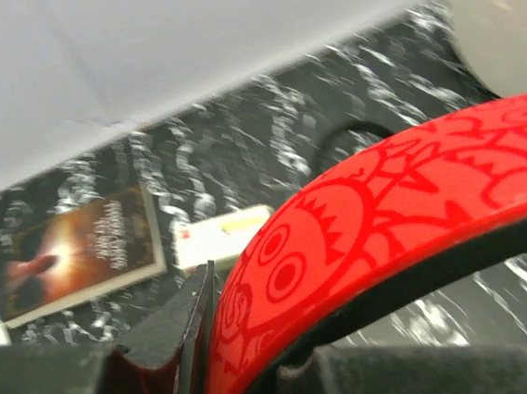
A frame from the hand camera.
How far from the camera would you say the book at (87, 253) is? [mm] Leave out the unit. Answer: 514
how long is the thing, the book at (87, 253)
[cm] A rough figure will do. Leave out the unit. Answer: 22
